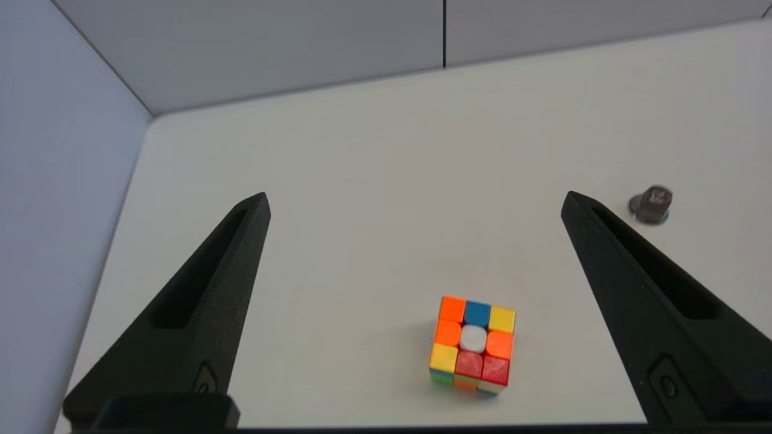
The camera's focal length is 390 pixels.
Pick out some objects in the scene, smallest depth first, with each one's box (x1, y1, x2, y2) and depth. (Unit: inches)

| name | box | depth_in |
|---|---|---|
| colorful rubik's cube | [429, 296, 516, 395] | 11.0 |
| dark metal knob | [628, 185, 672, 225] | 14.2 |

